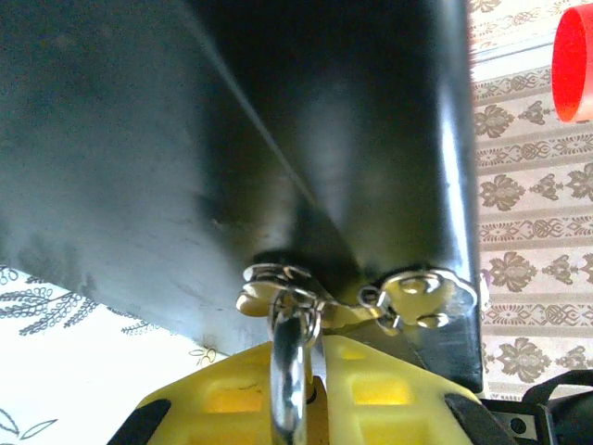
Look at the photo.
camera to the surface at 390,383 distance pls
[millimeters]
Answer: 70mm.
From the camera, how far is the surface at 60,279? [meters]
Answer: 0.081m.
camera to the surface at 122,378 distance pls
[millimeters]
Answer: 98mm.
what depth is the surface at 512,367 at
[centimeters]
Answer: 57.3cm.
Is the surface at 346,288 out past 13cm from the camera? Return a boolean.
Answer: False
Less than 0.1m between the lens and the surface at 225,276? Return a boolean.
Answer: True
